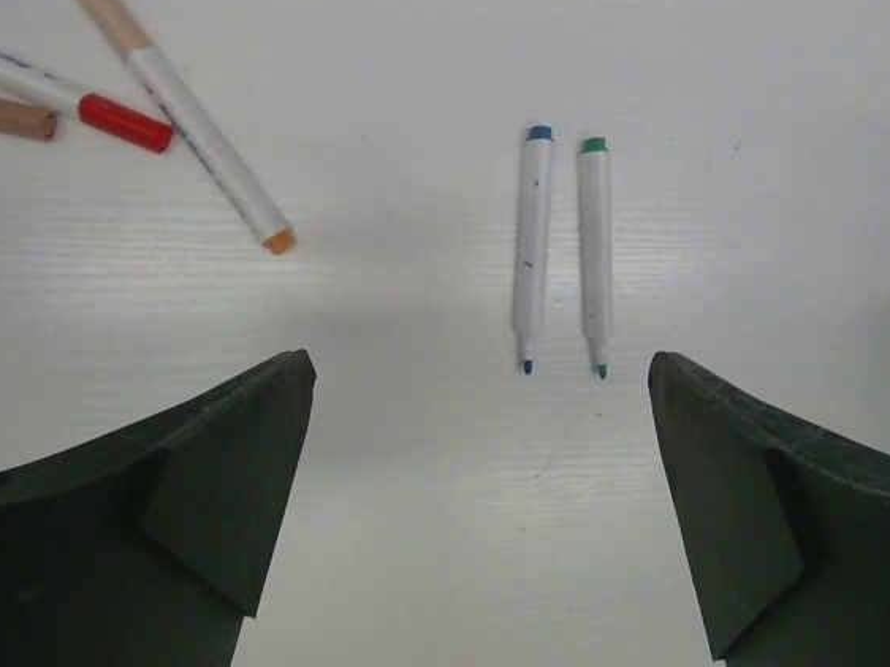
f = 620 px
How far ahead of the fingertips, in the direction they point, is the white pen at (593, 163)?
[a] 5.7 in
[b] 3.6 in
[a]
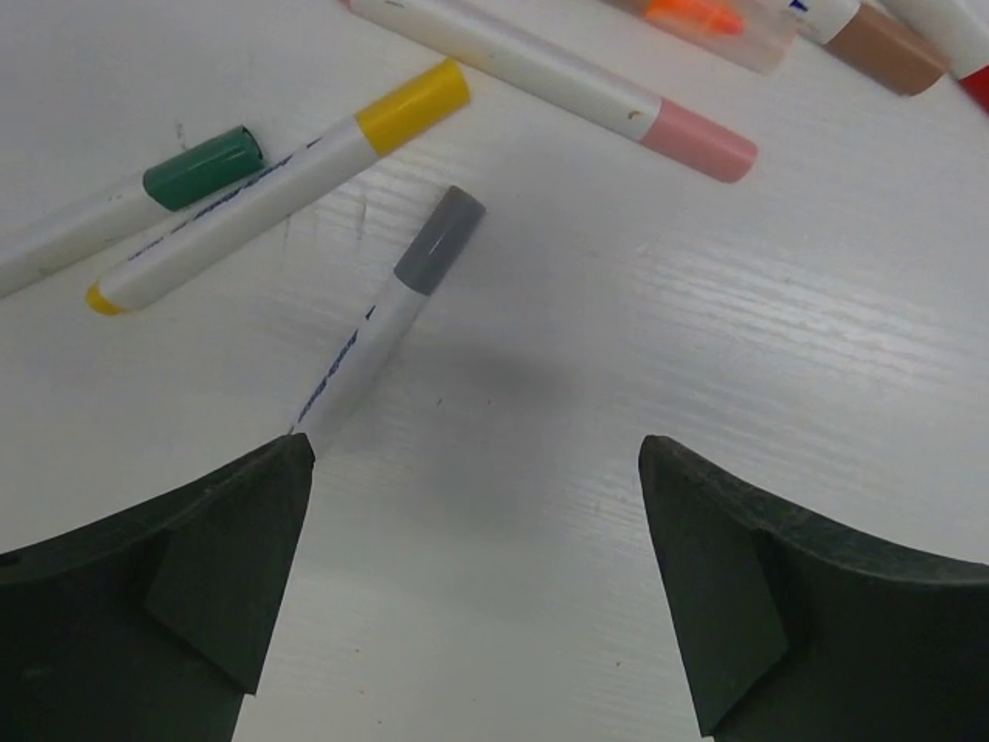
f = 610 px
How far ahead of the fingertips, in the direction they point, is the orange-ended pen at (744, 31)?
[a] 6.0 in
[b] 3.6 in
[b]
